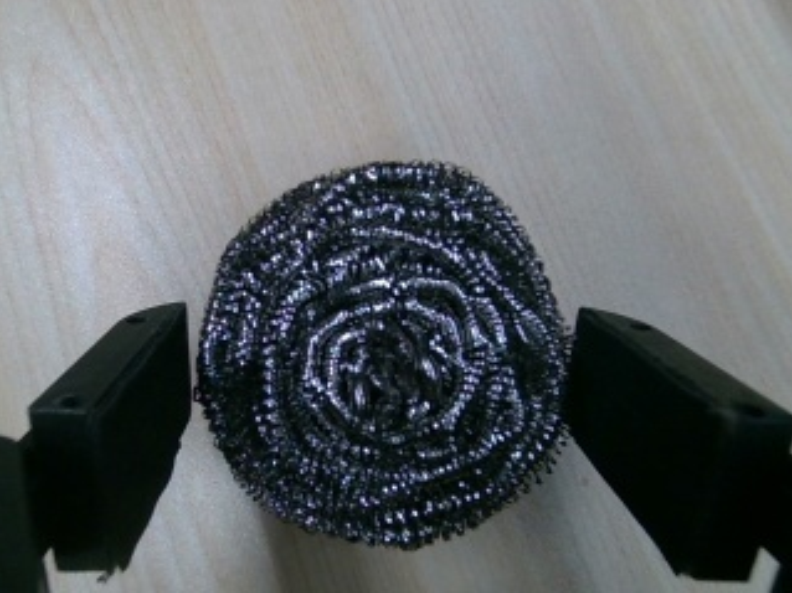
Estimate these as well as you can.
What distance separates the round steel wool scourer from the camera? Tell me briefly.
The round steel wool scourer is at a depth of 3.0 inches.

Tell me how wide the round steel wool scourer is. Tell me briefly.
To grasp the round steel wool scourer, the gripper must open about 2.1 inches.

